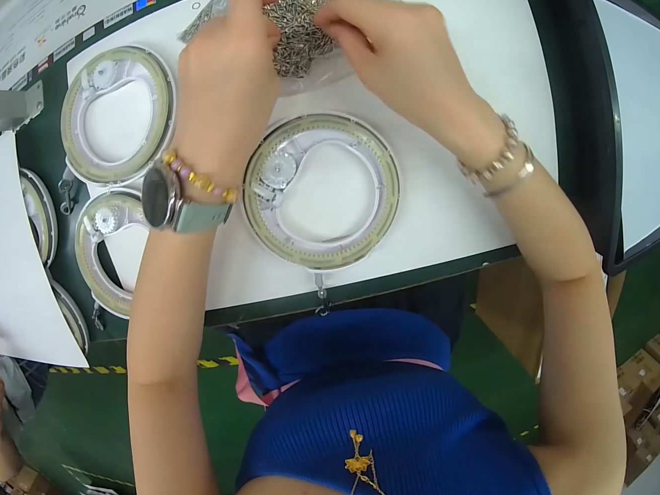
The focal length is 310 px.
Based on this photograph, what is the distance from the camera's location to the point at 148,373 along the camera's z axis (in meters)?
0.193

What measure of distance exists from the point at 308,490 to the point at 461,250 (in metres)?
0.256

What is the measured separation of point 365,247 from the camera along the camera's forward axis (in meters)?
0.261

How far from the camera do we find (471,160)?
0.581ft

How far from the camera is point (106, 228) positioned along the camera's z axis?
232mm

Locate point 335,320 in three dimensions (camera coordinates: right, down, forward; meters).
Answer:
(0.008, 0.094, 0.387)

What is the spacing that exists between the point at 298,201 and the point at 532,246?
20.6cm

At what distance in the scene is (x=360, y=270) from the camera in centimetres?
29.2

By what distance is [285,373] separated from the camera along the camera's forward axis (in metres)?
0.372

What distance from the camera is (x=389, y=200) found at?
0.815 ft

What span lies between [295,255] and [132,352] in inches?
6.29

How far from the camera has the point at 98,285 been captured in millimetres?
252

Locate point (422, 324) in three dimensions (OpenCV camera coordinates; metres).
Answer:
(0.128, 0.106, 0.401)

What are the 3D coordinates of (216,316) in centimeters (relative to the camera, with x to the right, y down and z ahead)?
(-11.7, 7.2, 29.9)

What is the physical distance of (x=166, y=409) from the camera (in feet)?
0.628
